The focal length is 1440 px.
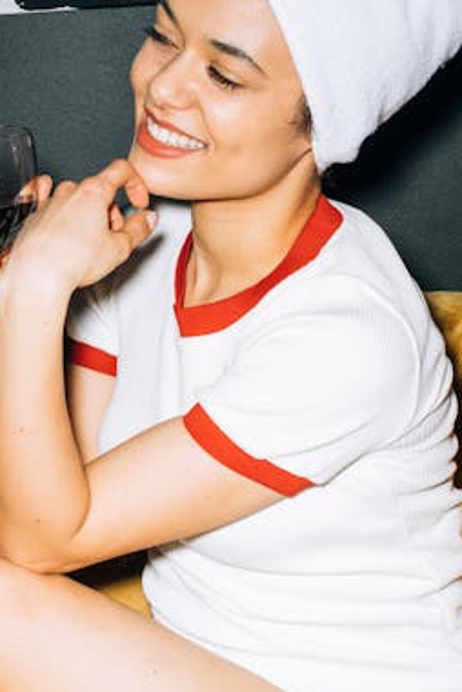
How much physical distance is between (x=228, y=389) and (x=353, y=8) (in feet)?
1.37

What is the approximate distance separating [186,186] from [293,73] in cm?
17

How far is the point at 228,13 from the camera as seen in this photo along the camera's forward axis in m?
1.52

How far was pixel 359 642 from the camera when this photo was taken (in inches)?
60.4

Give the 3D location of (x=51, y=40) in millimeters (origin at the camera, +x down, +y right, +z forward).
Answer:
(-507, -297, 2380)

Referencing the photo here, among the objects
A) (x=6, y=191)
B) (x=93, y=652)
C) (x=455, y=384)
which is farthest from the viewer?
(x=455, y=384)

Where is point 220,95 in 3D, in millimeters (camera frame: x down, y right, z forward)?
(-268, -11, 1538)

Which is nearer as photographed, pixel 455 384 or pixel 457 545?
pixel 457 545

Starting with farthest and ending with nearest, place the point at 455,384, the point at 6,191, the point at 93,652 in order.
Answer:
the point at 455,384 → the point at 6,191 → the point at 93,652

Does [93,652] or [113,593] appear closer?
[93,652]

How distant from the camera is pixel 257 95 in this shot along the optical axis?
154cm

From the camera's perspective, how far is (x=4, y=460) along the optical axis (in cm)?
143

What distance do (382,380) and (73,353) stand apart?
21.2 inches

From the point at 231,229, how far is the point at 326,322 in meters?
0.24

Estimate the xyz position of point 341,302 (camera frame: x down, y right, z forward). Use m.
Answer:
(-0.05, 0.12, 1.52)

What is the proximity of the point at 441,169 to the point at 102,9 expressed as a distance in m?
0.62

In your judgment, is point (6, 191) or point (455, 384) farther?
point (455, 384)

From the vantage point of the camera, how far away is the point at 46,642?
1362 millimetres

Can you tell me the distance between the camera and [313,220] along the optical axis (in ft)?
5.40

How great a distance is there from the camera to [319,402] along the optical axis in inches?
56.9

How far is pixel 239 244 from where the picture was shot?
1680mm

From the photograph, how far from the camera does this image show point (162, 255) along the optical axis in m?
1.85

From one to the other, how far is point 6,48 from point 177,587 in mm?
1110
